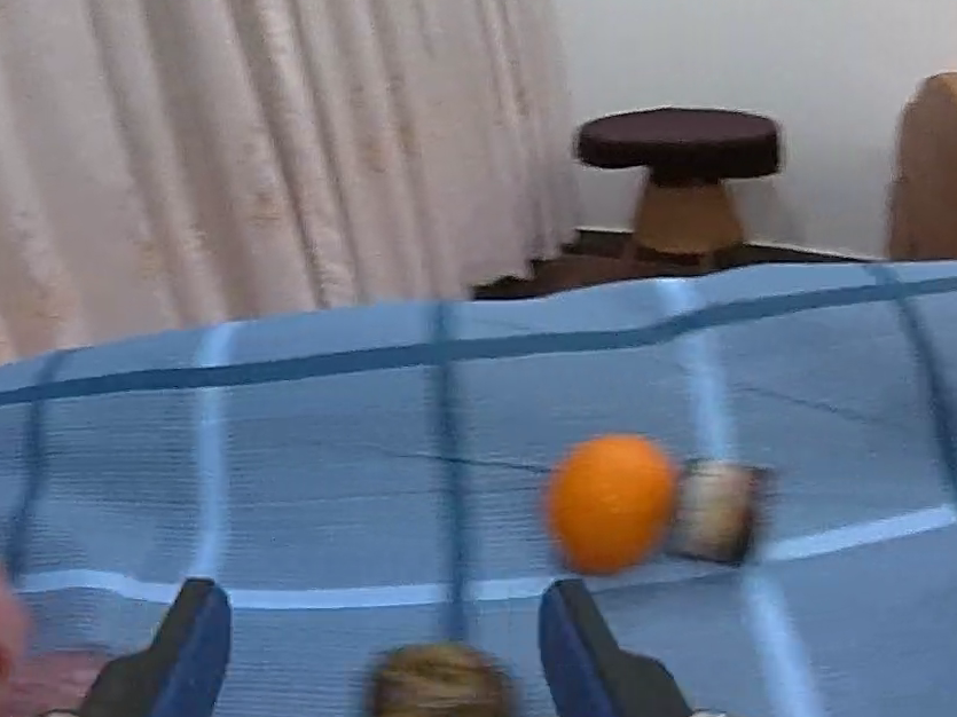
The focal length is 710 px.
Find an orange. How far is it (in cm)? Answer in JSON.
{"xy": [612, 495], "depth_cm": 21.8}
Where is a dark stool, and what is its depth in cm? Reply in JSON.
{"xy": [688, 154], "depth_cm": 165.8}
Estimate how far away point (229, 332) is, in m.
0.331
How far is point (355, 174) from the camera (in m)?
1.572
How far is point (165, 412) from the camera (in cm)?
31.7
